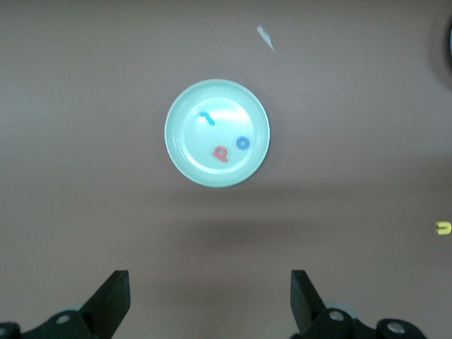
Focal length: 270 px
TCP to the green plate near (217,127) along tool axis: 14.8 inches
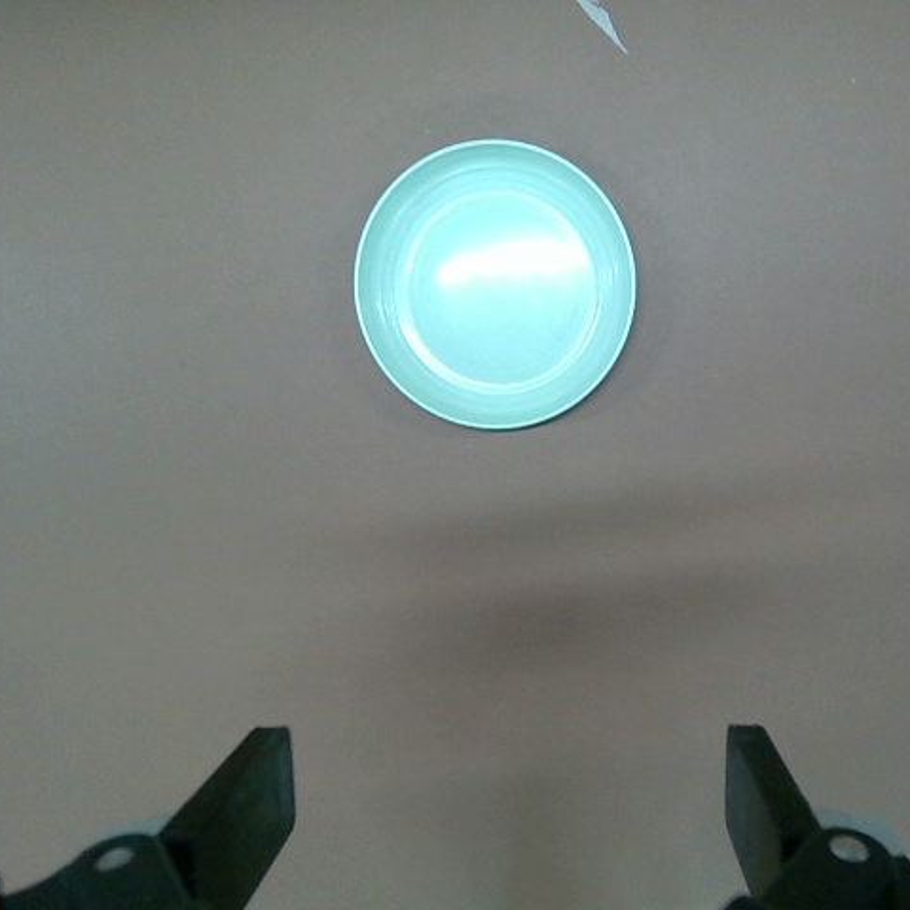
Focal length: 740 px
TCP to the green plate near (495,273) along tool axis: 15.1 inches
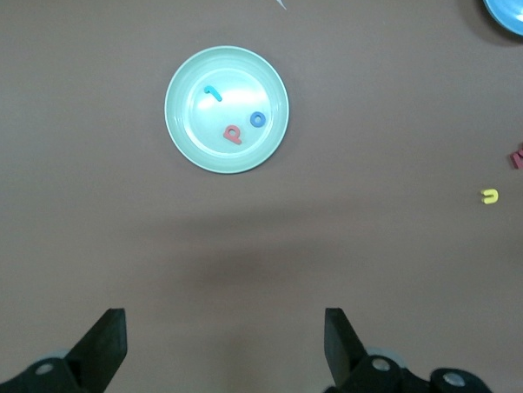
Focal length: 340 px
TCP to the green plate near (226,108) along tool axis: 15.9 inches
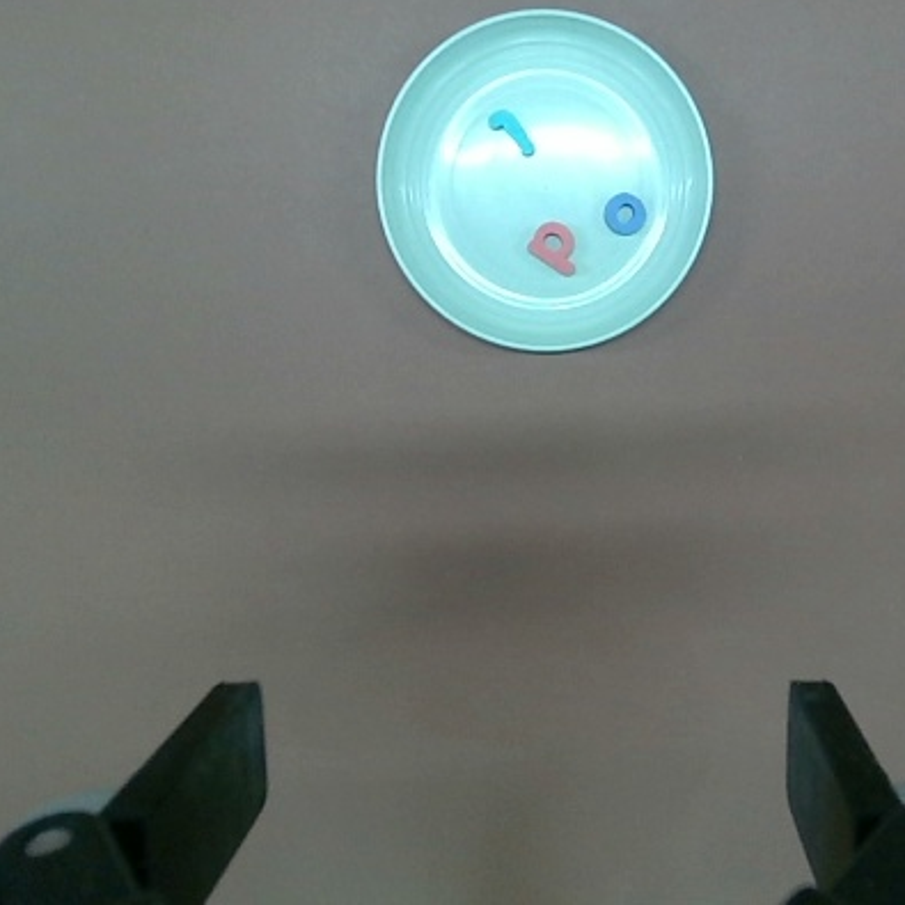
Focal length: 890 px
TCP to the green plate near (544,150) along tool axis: 15.3 inches
